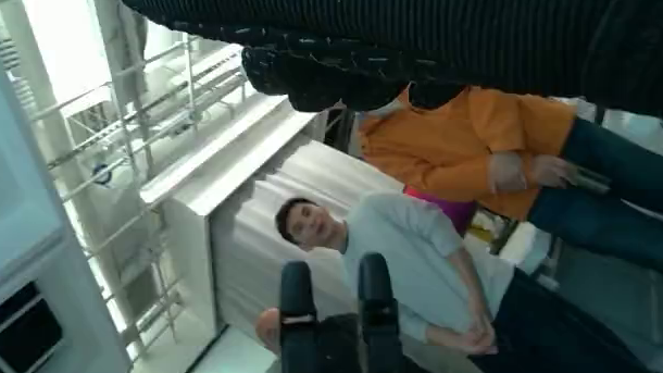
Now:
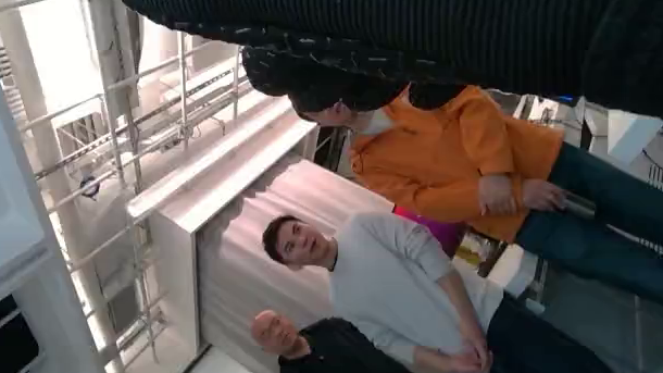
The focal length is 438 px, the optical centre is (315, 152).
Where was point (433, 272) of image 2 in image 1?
[444, 251]
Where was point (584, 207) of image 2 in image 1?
[597, 182]
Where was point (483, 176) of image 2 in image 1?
[493, 154]
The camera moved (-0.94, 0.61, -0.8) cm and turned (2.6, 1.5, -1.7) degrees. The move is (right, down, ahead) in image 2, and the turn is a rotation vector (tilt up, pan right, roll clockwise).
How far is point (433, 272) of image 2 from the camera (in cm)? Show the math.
Match in image 1: (444, 251)
Lens distortion: small
With the camera's turn undone = (444, 251) rotated by (-2.6, -1.5, 1.7) degrees = (430, 275)
Parallax in x = 430 - 433 = -3 px, too small to triangulate
Estimated depth ~ 125.9 cm
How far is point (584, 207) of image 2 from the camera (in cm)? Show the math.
Match in image 1: (597, 182)
Lens distortion: small
With the camera's turn undone = (597, 182) rotated by (-2.6, -1.5, 1.7) degrees = (581, 209)
Parallax in x = 581 - 584 = -3 px, too small to triangulate
Estimated depth ~ 107.3 cm
